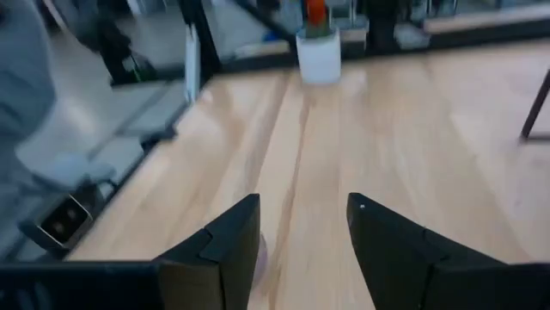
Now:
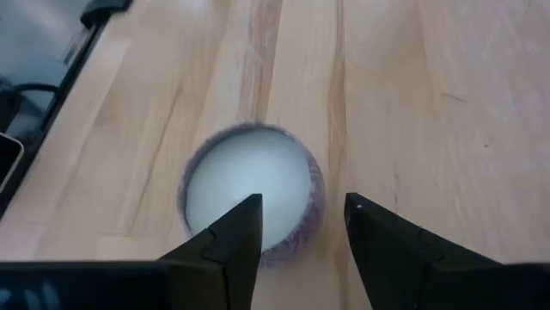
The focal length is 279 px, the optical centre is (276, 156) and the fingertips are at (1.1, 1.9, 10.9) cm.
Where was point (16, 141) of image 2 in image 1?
[86, 211]
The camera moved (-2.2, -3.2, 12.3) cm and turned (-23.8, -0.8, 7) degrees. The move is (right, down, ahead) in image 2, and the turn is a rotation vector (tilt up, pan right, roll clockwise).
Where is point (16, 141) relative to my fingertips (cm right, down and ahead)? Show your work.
Same point in image 1: (86, 211)
Lens distortion: small
With the camera's turn undone = (86, 211) rotated by (23.8, 0.8, -7) degrees = (95, 116)
Parallax in x = 95 - 16 = 79 px
Pixels from centre = 95 - 276 = -181 px
Depth = (focal length * move right - pixels from centre * move ahead) / parallax = (279 * (-2.2) - (-181) * 12.3) / 79 = (-613.8 - (-2226.3)) / 79 = 1612.5 / 79 = 20.4 cm
Right of the camera ~ -19.2 cm
Down from the camera ~ -1.1 cm
Offset = (right, down, depth) - fingertips = (-19.2, -1.1, 20.4) - (1.1, 1.9, 10.9) = (-20.3, -3.0, 9.5) cm
Would the fingertips close on that exact spot? no
